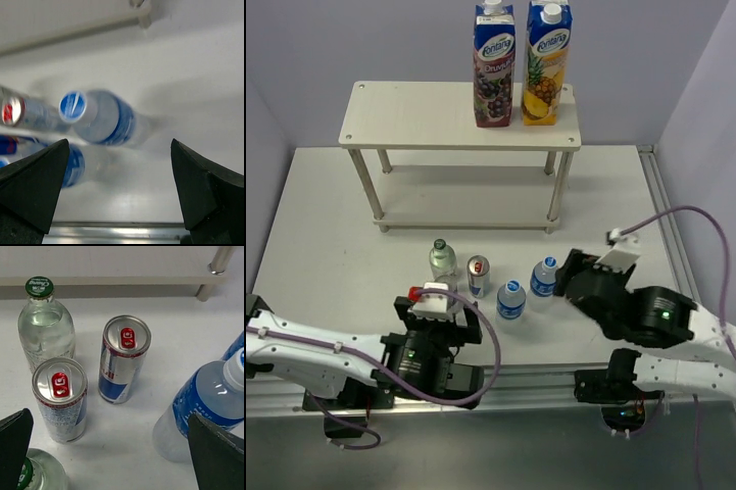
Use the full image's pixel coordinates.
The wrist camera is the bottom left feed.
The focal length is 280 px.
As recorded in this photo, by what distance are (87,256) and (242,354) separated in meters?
0.33

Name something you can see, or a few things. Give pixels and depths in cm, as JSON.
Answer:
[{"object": "silver-blue-red can", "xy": [124, 360], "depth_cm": 29.7}, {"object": "green cap", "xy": [39, 286], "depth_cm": 26.8}]

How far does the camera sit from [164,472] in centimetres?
35.6

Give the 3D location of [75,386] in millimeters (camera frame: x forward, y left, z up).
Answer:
(260, 43, -18)

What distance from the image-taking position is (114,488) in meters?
0.34

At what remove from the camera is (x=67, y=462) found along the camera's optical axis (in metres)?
0.35

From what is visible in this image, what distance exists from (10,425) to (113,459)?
0.26 meters

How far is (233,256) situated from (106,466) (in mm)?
523

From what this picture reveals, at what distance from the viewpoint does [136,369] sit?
32.1cm

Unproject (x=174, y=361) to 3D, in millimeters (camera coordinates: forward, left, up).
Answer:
(449, -86, 10)

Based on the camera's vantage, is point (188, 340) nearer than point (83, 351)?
No

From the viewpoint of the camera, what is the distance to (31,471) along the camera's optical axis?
182 mm

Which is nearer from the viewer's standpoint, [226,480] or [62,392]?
[226,480]

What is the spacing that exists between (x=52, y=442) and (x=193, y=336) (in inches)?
11.59

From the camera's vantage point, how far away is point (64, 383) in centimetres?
25.8

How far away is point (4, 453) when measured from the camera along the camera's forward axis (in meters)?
0.11

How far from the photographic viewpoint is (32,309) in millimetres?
283

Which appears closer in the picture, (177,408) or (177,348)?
(177,408)
